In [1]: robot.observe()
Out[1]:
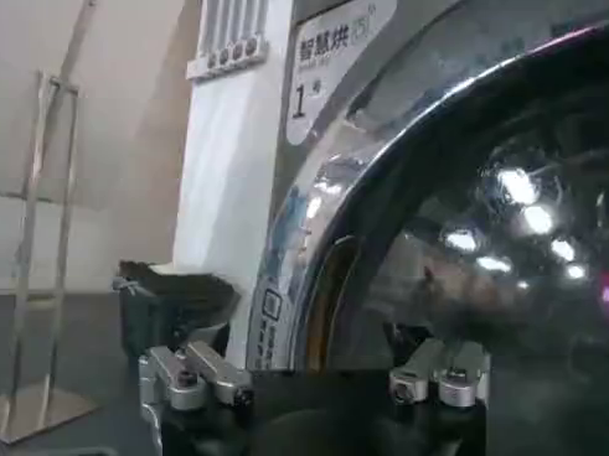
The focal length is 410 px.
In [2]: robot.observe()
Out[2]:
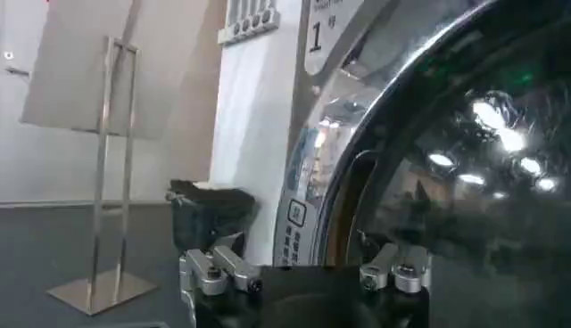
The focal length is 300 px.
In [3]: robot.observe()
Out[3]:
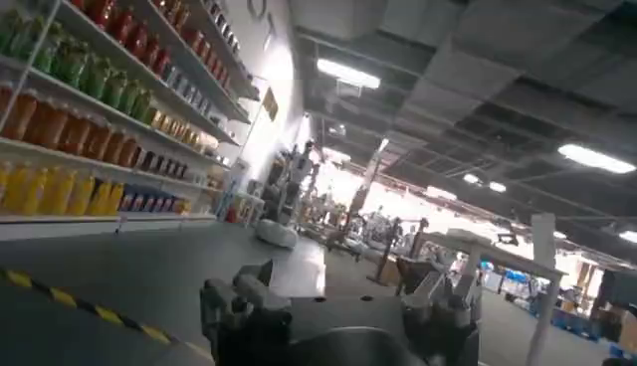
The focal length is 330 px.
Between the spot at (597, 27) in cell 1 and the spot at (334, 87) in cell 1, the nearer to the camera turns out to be the spot at (597, 27) in cell 1.
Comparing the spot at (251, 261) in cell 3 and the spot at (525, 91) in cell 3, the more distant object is the spot at (525, 91) in cell 3.
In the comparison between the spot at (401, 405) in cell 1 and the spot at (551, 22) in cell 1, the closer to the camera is the spot at (401, 405) in cell 1.
